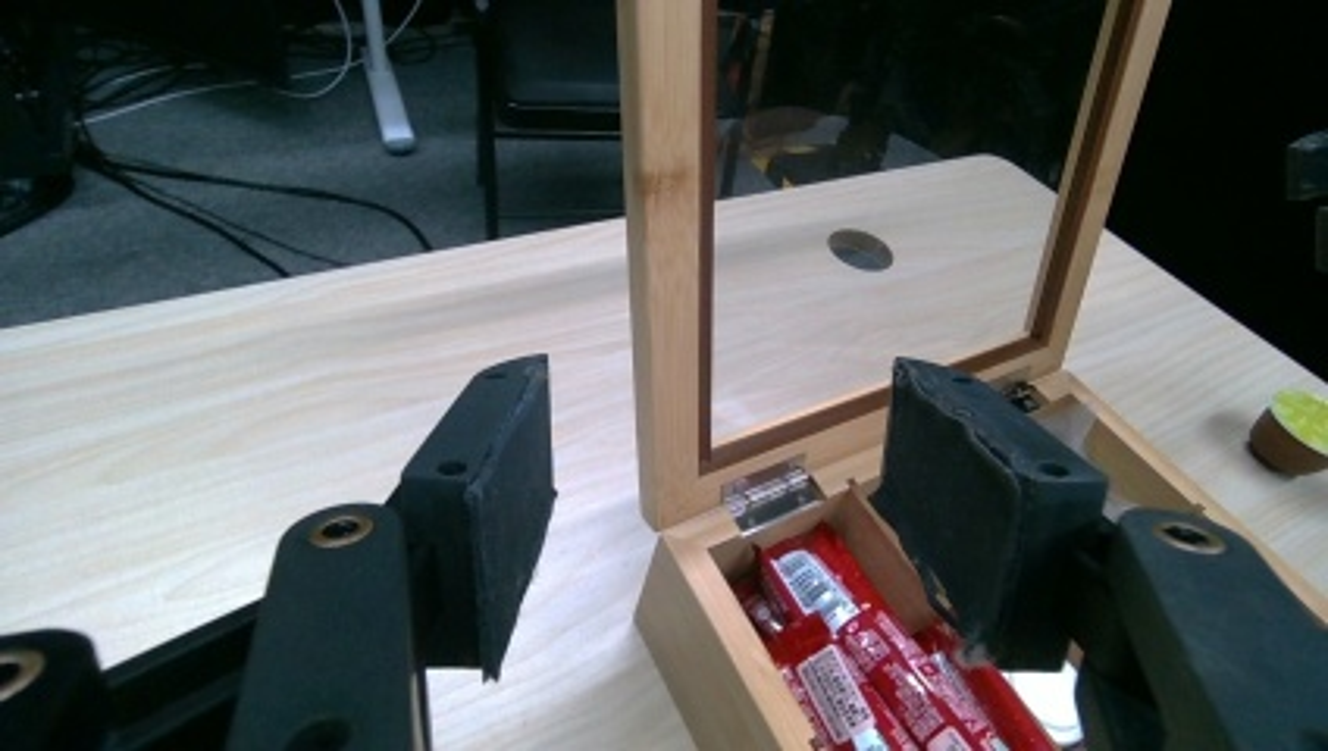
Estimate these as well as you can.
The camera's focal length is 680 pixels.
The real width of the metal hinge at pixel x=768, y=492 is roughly 1.8 centimetres.
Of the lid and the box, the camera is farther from the box.
